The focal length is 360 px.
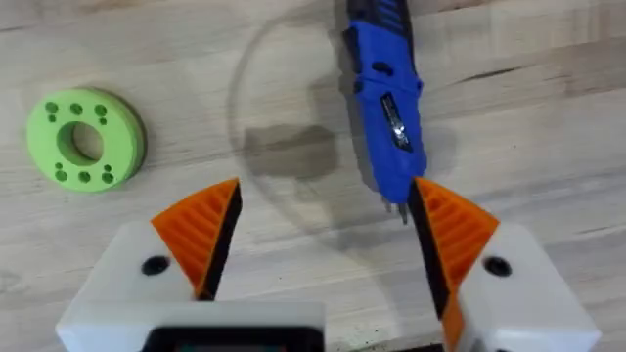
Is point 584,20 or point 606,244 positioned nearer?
point 584,20

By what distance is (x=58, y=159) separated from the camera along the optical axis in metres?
0.300

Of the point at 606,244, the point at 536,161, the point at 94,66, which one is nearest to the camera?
the point at 94,66

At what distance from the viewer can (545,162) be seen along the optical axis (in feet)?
1.120

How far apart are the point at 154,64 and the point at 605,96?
0.404 metres

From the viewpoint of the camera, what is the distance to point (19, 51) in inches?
11.65

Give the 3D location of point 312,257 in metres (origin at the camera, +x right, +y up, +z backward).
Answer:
(-0.005, -0.087, -0.358)

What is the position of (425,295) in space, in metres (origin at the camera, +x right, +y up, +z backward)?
(0.114, -0.132, -0.375)

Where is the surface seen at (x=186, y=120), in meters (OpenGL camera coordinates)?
(-0.116, 0.044, -0.317)

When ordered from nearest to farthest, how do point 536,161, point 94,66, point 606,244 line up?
point 94,66 < point 536,161 < point 606,244

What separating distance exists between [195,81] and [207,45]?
3.2 cm

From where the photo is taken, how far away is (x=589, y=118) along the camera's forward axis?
332 mm

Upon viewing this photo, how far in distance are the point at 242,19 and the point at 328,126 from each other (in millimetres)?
116

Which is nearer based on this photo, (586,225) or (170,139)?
(170,139)

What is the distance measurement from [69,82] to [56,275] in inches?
7.48

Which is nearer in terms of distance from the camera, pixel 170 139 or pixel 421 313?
pixel 170 139

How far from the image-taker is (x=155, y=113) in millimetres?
314

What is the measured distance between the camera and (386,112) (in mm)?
279

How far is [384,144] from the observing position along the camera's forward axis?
11.32 inches

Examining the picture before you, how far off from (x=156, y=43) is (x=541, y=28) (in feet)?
1.077

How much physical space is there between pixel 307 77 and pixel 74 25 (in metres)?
0.195

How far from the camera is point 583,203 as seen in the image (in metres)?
0.354

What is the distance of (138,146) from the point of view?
12.10 inches
